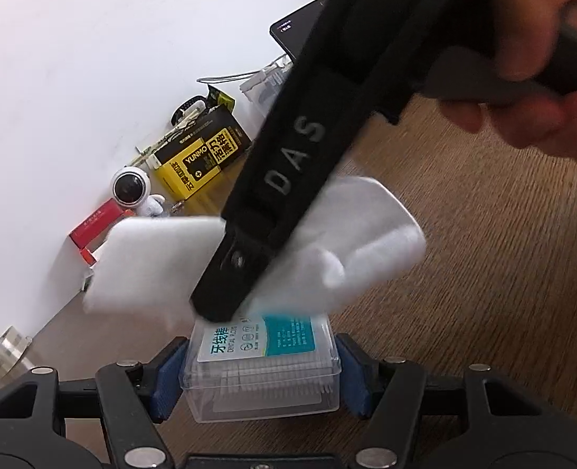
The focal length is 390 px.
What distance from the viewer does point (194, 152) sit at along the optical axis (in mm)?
735

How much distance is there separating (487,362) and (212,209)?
45.8 centimetres

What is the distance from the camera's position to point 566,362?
10.0 cm

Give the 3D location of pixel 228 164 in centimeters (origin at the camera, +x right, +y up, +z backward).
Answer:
(-12.1, 14.2, -78.0)

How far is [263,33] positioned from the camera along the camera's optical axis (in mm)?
885

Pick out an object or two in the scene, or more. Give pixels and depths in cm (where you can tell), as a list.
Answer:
- tissue (357, 238): 13.0 cm
- clear plastic container (263, 375)
- yellow box (198, 159): 74.3 cm

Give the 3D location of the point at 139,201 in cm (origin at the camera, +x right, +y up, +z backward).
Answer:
(-27.5, 6.3, -68.9)

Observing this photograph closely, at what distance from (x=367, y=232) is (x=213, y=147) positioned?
2.201ft

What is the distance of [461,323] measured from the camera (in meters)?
0.14

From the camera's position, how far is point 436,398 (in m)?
0.09

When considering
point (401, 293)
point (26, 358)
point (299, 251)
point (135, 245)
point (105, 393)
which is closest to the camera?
point (105, 393)

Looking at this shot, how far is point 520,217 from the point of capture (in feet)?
0.55

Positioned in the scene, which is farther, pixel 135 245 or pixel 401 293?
pixel 401 293

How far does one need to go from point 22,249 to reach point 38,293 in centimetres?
9.2

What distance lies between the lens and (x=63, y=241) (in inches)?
26.08

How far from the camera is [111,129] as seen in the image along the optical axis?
70.9 centimetres

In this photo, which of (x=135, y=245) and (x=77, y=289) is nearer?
(x=135, y=245)

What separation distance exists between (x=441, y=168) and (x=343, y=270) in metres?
0.16
